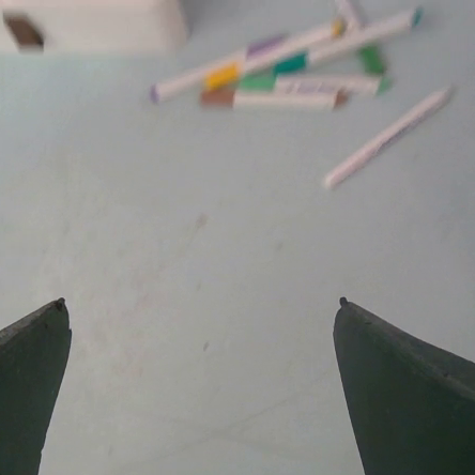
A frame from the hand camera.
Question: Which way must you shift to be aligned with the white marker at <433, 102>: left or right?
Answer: right

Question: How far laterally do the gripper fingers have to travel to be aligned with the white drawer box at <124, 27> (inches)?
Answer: 2.6 inches left

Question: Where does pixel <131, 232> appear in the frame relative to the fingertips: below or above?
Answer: above

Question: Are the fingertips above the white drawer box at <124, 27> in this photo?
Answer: no

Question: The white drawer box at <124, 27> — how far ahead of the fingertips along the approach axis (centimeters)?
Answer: 31.1 centimeters

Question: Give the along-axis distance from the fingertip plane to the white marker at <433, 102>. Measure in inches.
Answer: 10.2 inches

